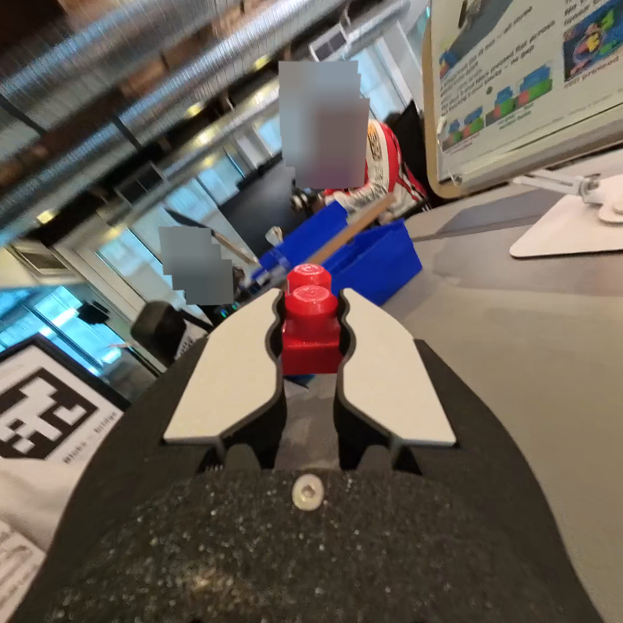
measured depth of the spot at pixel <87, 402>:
606 millimeters
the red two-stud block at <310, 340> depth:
125 millimeters
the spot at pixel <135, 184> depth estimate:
3736 millimeters
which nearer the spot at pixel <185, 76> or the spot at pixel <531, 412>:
the spot at pixel <531, 412>
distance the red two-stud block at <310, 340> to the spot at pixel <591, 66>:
301 millimeters
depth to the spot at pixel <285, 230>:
3901 millimeters
